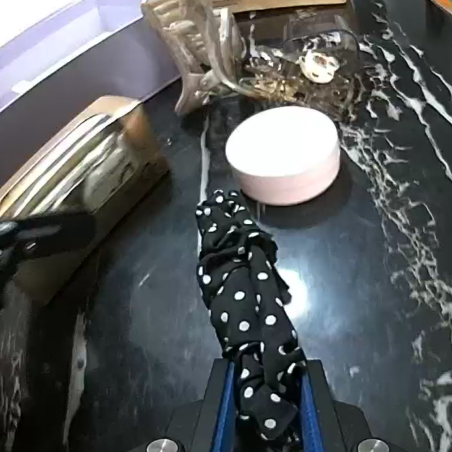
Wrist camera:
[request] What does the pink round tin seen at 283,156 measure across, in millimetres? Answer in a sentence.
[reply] Side to side, the width of the pink round tin seen at 283,156 is about 47 millimetres.
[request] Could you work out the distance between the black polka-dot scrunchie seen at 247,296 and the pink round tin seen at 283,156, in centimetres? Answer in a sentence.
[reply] Measured point to point, the black polka-dot scrunchie seen at 247,296 and the pink round tin seen at 283,156 are 6.8 centimetres apart.
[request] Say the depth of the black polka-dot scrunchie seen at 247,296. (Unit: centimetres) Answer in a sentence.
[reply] In camera coordinates, the black polka-dot scrunchie seen at 247,296 has a depth of 12.4 centimetres.
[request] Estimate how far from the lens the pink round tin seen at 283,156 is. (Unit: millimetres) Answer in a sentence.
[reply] In camera coordinates, the pink round tin seen at 283,156 has a depth of 162 millimetres.
